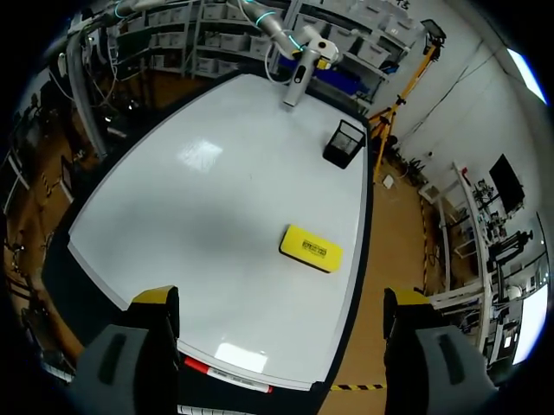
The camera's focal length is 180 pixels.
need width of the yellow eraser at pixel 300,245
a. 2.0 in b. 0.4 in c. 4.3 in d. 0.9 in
a. 2.0 in
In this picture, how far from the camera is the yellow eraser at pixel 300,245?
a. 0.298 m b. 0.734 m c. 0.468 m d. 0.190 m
a. 0.298 m
